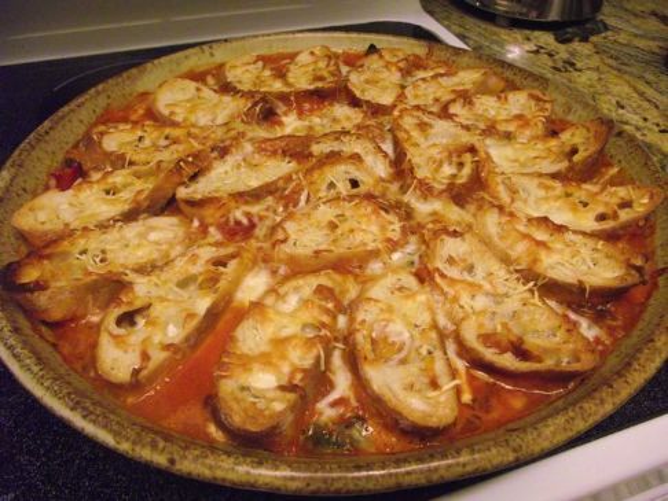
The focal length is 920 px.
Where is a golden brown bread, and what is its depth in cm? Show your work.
Location: (102, 201)
Endpoints: (14, 227), (204, 161)
Size in pixels = √((204 − 14)² + (227 − 161)²) = 201 px
Real size ≈ 10.5 cm
Distance = focal length × real size ÷ size in pixels = 920 × 10.5 ÷ 201 = 48.1 cm
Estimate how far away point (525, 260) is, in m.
0.451
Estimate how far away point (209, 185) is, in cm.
48.6
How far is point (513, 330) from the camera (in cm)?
42.6
